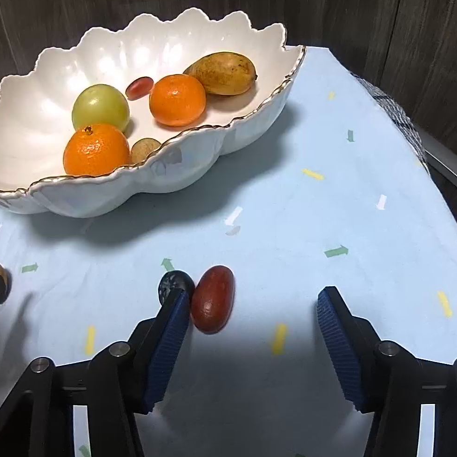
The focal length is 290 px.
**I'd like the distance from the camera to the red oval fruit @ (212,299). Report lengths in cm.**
~12.6 centimetres.

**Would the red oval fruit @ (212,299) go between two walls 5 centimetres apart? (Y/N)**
Y.

